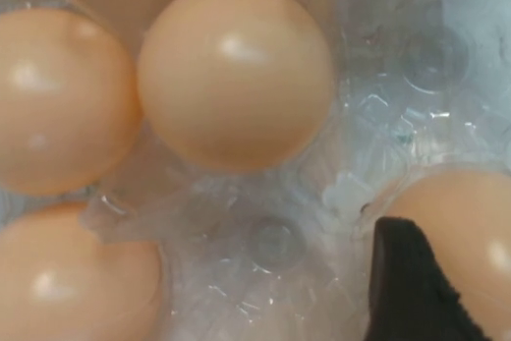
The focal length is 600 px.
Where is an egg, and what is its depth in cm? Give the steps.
Location: (56, 116)
Opposite edges: (54, 10), (54, 193)
Span in the image = 193 − 10 = 183 px
Real span ≈ 3.9 cm
Distance from the camera = focal length × real span ÷ span in the image = 600 × 3.9 ÷ 183 = 12.8 cm
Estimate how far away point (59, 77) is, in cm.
11.8
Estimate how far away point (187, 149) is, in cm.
12.2
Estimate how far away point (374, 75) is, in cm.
15.8
